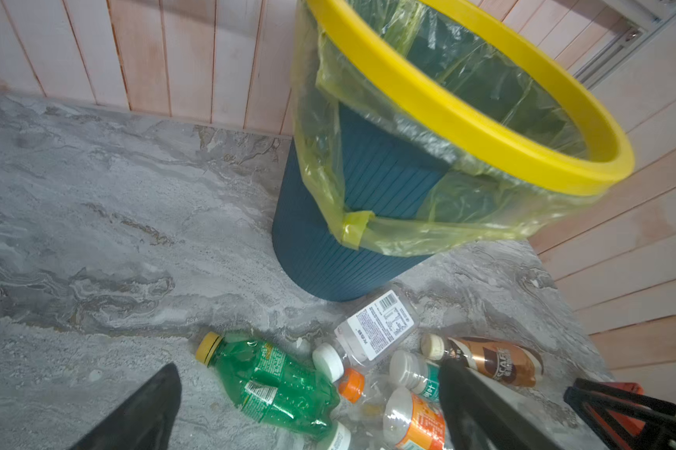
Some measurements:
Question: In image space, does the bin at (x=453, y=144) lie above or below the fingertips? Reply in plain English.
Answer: In the frame, the bin at (x=453, y=144) is above the fingertips.

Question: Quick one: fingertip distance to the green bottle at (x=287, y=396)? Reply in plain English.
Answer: Distance from the fingertips to the green bottle at (x=287, y=396): 20.7 cm.

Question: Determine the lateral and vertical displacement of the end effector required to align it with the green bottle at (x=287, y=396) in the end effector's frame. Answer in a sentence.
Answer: It's 2.0 cm left and 17.7 cm down.

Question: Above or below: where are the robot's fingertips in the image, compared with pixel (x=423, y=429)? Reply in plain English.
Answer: In the image, the robot's fingertips are above pixel (x=423, y=429).

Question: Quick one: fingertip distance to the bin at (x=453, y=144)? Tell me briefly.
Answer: Distance from the fingertips to the bin at (x=453, y=144): 12.0 cm.

